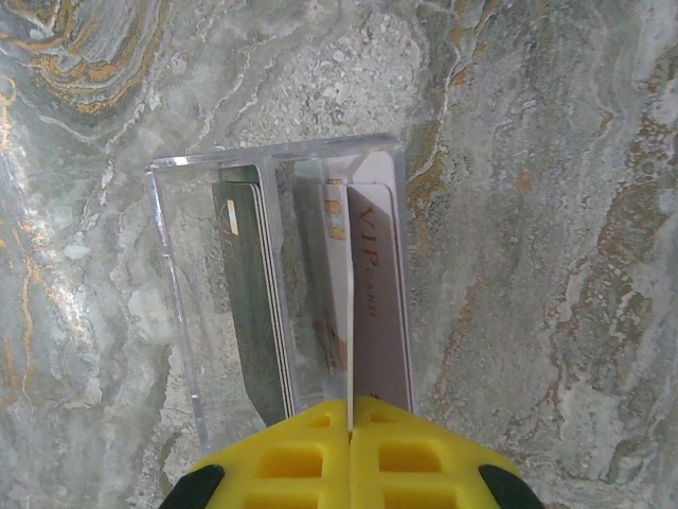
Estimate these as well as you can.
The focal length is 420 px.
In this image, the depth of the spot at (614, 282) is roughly 180 mm.
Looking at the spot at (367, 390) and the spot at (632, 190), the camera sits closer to the spot at (367, 390).
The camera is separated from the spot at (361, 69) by 153 mm.
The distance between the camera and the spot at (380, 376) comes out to 117 mm.
